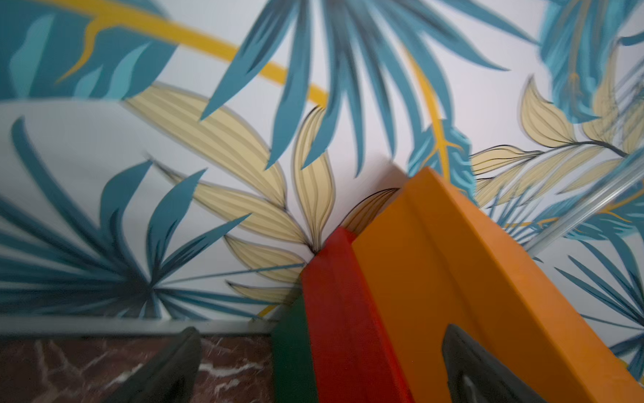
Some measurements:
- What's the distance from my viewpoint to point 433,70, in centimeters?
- It's about 29.0 cm away.
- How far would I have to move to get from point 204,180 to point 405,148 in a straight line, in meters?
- Best guess: 0.268 m.
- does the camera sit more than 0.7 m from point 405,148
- No.
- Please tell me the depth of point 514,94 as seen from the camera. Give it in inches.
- That's 14.4 in.
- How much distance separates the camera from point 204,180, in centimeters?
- 27.0 cm.
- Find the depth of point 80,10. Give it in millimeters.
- Approximately 162 mm.
